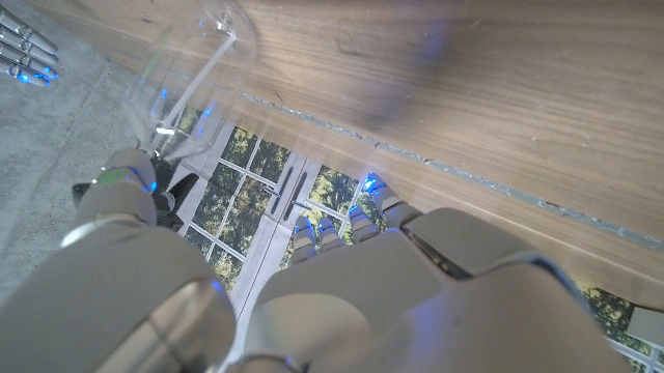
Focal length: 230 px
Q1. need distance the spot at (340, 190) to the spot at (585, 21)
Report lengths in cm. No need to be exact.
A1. 48cm.

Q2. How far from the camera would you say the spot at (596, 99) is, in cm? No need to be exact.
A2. 11cm.

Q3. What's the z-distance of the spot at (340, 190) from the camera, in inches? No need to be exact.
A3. 22in.

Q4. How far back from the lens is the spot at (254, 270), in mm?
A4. 585mm.

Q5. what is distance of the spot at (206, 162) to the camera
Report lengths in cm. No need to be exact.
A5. 73cm.

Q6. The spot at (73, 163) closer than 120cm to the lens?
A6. Yep.

